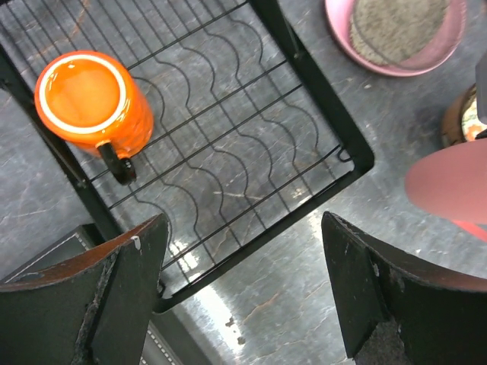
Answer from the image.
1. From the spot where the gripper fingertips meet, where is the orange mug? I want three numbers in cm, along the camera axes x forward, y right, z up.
(10.7, -13.5, 8.9)
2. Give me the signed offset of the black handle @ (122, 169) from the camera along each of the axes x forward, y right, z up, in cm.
(28.9, -12.2, 1.4)
